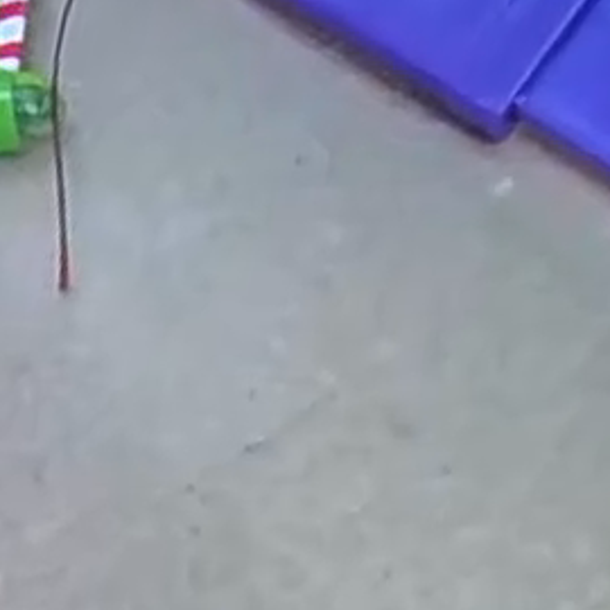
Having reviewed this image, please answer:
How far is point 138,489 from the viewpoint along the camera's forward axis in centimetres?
20.7

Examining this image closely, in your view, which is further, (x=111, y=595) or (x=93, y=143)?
(x=93, y=143)

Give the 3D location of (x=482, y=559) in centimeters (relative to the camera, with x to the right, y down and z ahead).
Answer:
(2.4, 3.4, 20.1)

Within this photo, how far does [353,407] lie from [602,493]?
3.7 cm

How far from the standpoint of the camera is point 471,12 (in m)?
0.235

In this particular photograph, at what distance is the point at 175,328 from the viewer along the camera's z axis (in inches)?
8.70

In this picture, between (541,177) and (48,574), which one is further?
(541,177)

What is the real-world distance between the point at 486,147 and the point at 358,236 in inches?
1.07

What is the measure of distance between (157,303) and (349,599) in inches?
2.16

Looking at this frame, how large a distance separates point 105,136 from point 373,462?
73mm

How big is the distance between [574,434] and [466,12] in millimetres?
71

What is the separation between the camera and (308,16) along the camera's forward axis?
0.244 metres

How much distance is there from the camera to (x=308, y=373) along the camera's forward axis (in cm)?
21.6

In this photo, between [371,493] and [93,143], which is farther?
[93,143]

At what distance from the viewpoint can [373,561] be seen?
0.200 m

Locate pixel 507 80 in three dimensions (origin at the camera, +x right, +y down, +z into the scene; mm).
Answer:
(32, -36, 233)

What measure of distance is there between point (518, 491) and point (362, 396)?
0.026 metres

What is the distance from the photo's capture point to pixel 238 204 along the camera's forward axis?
23.3 centimetres

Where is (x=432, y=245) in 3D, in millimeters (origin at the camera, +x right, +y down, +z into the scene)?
(20, -9, 229)

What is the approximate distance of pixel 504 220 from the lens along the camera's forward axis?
231 mm

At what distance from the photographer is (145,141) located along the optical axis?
0.787ft
